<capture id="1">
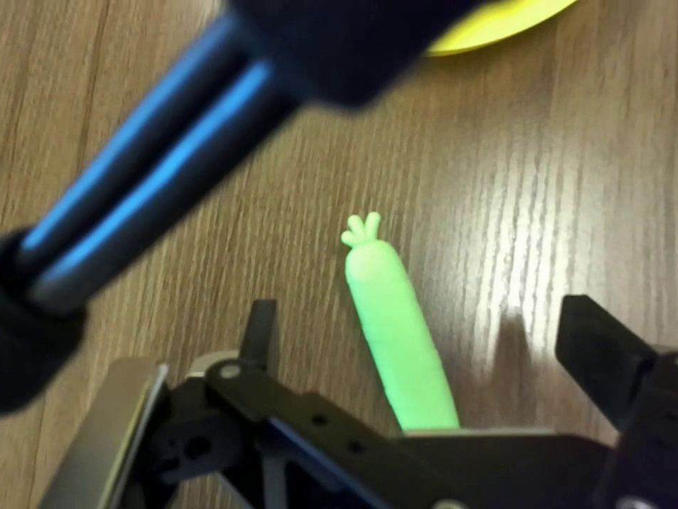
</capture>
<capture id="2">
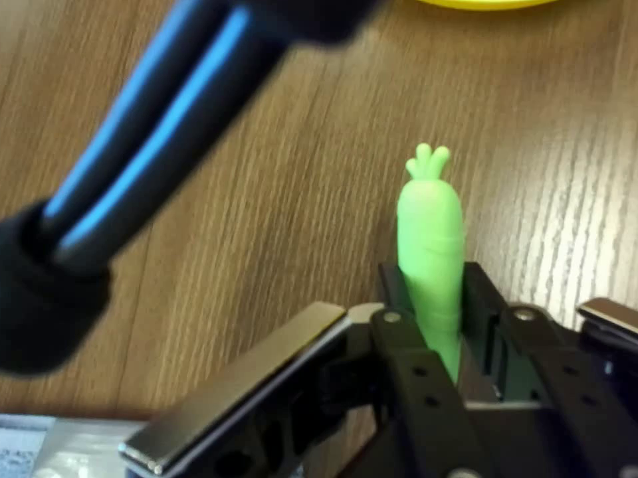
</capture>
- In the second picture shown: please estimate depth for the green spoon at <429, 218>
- Looks like 15 cm.
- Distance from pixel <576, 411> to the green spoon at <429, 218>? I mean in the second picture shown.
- It comes to 8 cm.
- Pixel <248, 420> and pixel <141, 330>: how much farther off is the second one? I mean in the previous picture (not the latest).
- About 11 cm further away.
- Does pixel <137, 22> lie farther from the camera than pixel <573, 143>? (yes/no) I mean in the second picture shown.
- yes
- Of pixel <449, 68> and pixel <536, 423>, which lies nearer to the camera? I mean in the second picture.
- That would be pixel <536, 423>.
